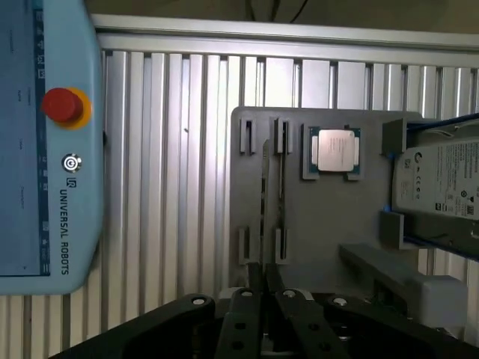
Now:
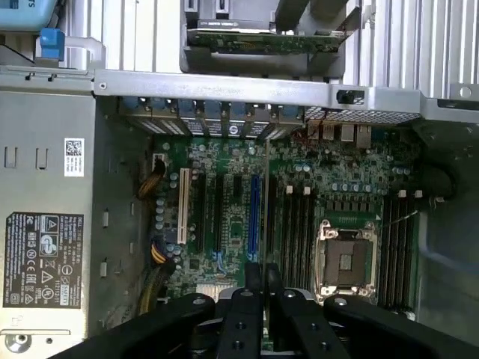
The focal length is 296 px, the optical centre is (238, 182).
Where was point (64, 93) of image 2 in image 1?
out of view
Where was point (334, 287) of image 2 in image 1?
out of view
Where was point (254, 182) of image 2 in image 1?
out of view
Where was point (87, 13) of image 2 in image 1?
[123, 247]
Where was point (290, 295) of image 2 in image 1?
on the gripper
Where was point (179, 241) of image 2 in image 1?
out of view
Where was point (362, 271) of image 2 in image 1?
out of view
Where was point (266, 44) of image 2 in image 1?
hidden
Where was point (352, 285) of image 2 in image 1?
out of view
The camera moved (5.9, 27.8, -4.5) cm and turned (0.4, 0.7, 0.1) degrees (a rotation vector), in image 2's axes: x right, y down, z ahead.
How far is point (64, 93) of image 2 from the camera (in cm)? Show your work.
In image 1: out of view, so can't triangulate
Depth ~ 19.4 cm
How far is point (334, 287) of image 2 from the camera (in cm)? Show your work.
In image 1: out of view, so can't triangulate
Depth ~ 35.7 cm
